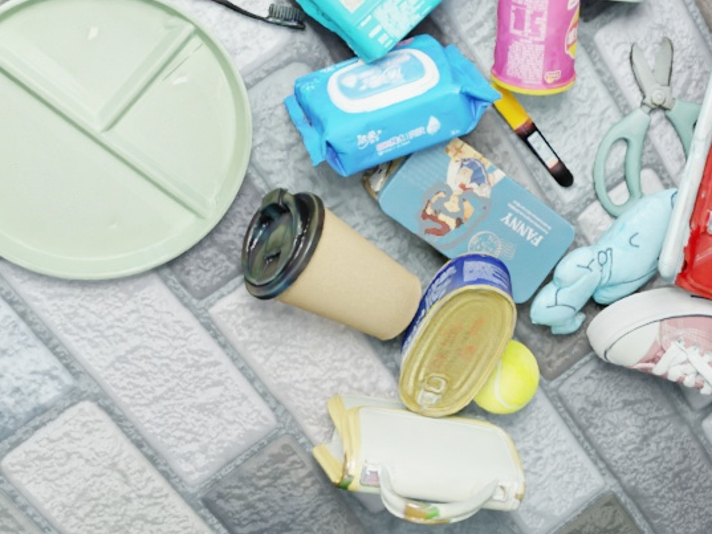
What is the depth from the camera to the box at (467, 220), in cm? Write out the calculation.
Edge pixels: (379, 165), (540, 286)
Actual span across the line of sight ≈ 17.1 cm
Apparent span = sqrt((540 - 379)^2 + (286 - 165)^2) = 201 px
Focal length ≈ 1220 px
Distance = focal length * actual span / apparent span = 1220 * 17.1 / 201 = 103.8 cm
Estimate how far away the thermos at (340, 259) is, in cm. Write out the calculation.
Edge pixels: (244, 236), (422, 295)
Actual span across the line of sight ≈ 15.2 cm
Apparent span = sqrt((422 - 244)^2 + (295 - 236)^2) = 188 px
Distance = focal length * actual span / apparent span = 1220 * 15.2 / 188 = 98.6 cm
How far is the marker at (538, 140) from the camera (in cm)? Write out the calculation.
Edge pixels: (493, 85), (572, 186)
Actual span across the line of sight ≈ 11.1 cm
Apparent span = sqrt((572 - 493)^2 + (186 - 85)^2) = 128 px
Distance = focal length * actual span / apparent span = 1220 * 11.1 / 128 = 105.8 cm
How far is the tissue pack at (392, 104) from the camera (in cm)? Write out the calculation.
Edge pixels: (302, 141), (485, 76)
Actual span across the line of sight ≈ 15.3 cm
Apparent span = sqrt((485 - 302)^2 + (141 - 76)^2) = 194 px
Distance = focal length * actual span / apparent span = 1220 * 15.3 / 194 = 96.2 cm
